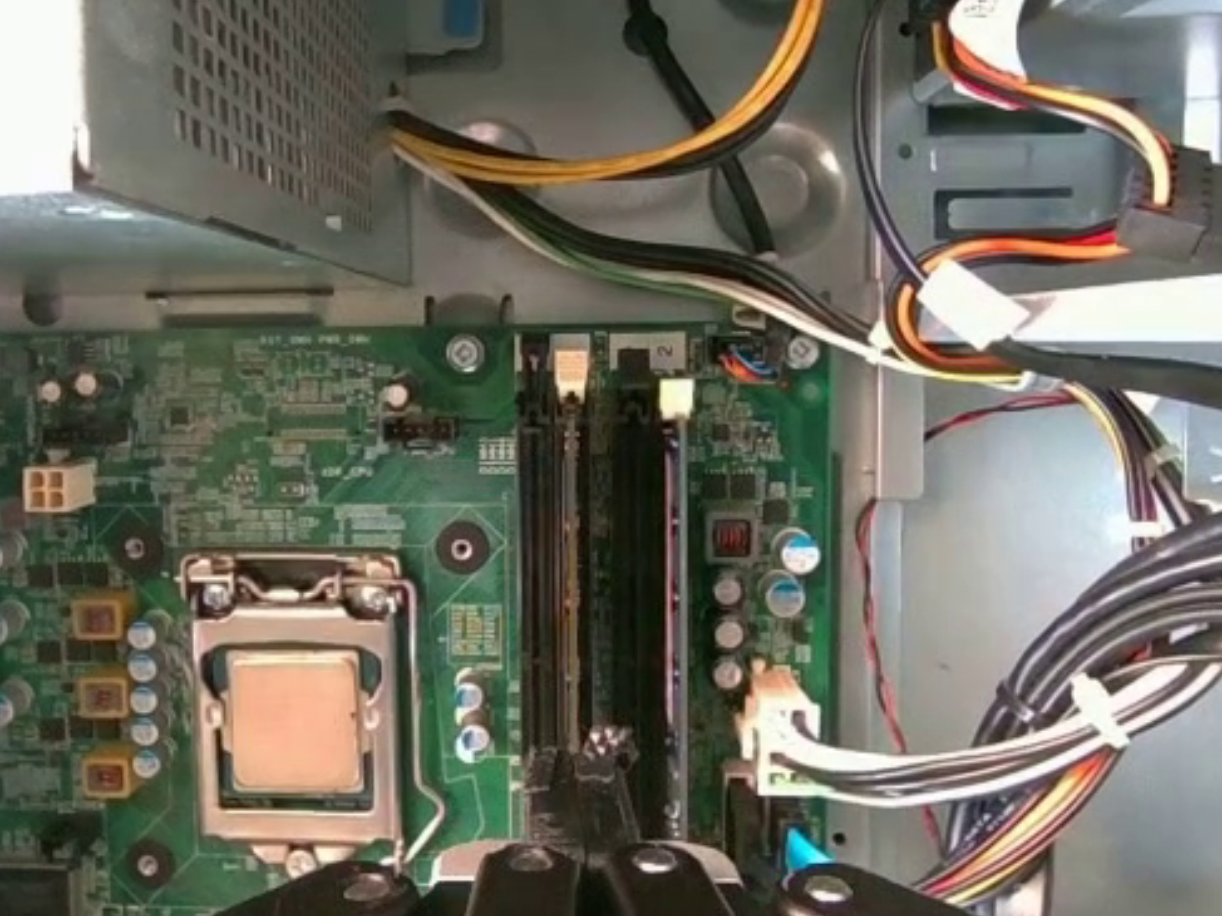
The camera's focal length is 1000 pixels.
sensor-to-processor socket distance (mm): 220
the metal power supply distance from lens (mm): 107
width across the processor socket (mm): 47
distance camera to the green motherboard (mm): 223
